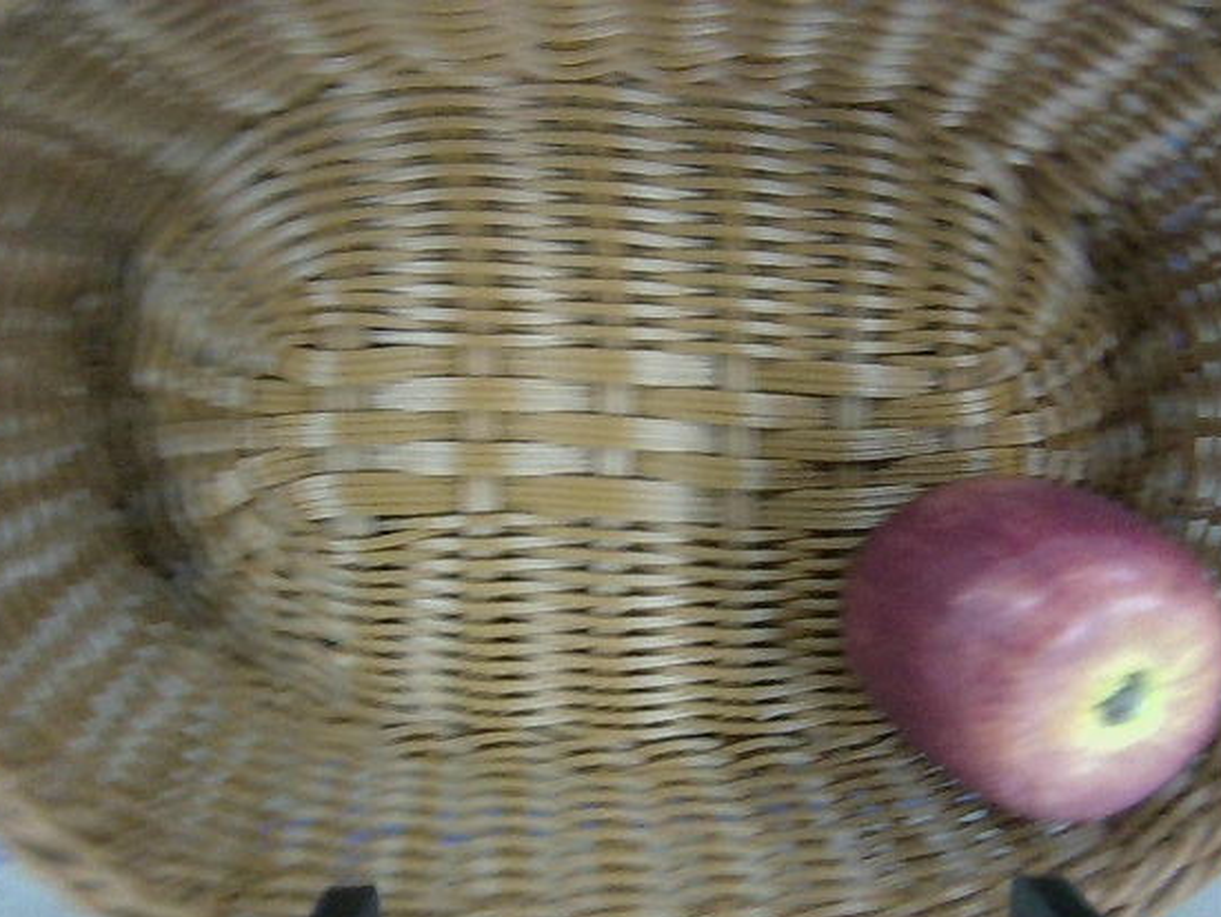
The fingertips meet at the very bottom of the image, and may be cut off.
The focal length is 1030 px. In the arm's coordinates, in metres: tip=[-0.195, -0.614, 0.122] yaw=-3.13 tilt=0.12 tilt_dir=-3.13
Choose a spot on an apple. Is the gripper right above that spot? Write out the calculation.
Apple: at (1035, 633)
Spot straight below the gripper: (603, 698)
Offset right in the image ≈ 0.085 m
Offset up in the image ≈ 0.028 m
Image right, in the arm's axes = (cos(yaw), sin(yaw)) = (cos(-3.13), sin(-3.13)) = (-1.000, -0.012)
Image up, in the arm's axes = (-sin(yaw), cos(yaw)) = (0.012, -1.000)
Move = offset right × image right + offset up × image up = 0.085 × (-1.000, -0.012) + 0.028 × (0.012, -1.000) = (-0.085, -0.029) m
Target = tip + move = (-0.195, -0.614) + (-0.085, -0.029) = (-0.280, -0.643) m
Distance to move = √((-0.085)² + (-0.029)²) = 0.090 m
Lined up (within 0.02 m)? 0.090 ≥ 0.02, so no
